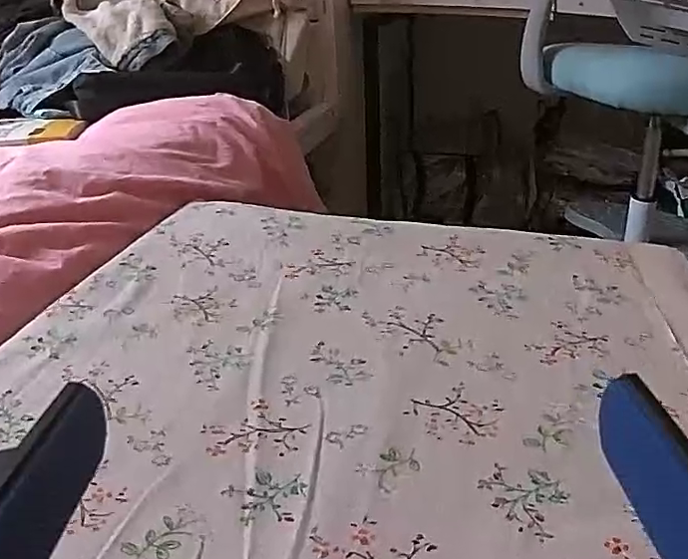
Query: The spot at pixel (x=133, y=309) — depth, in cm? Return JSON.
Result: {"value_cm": 44.9}
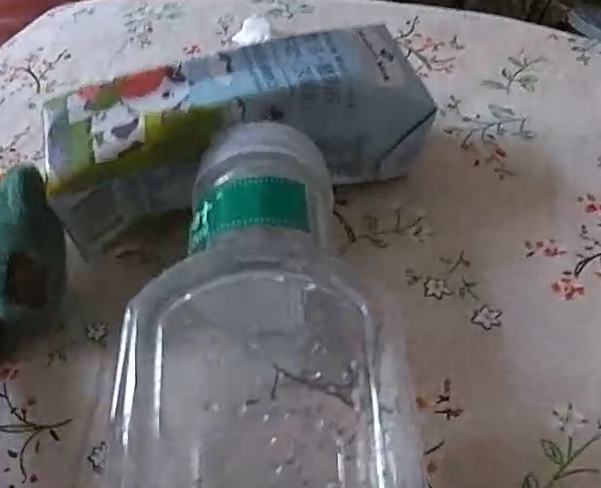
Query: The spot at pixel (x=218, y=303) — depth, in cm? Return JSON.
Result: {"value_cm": 10.6}
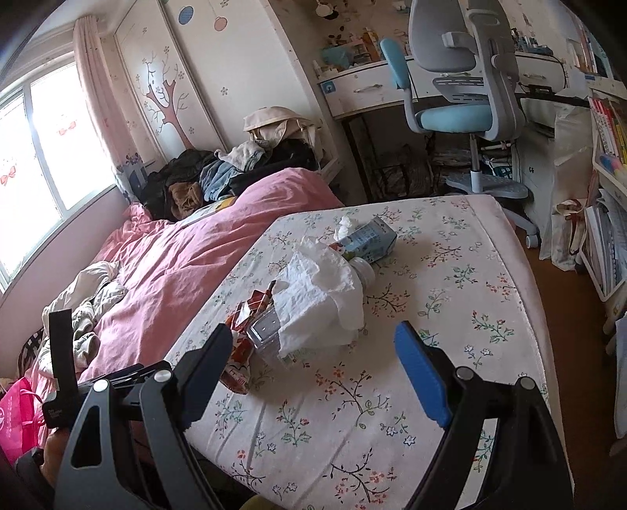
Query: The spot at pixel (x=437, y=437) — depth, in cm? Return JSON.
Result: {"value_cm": 13.2}
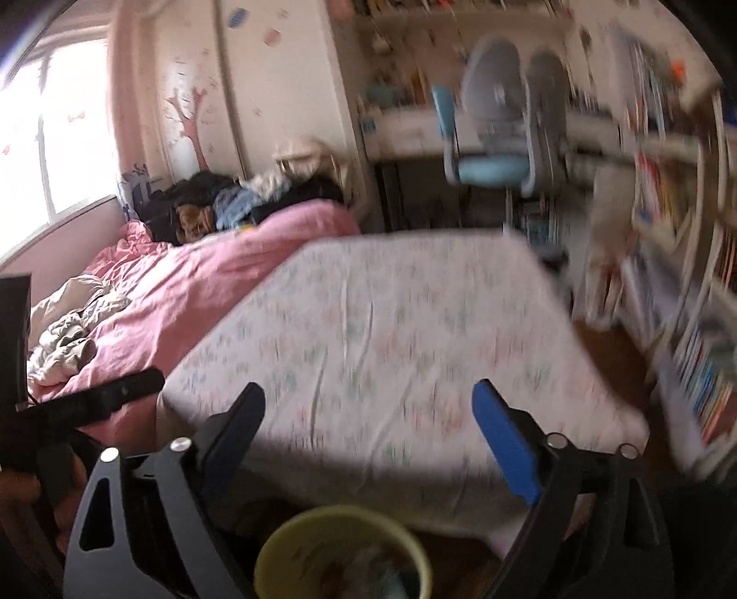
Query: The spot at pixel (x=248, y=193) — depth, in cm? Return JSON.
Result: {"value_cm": 101.1}
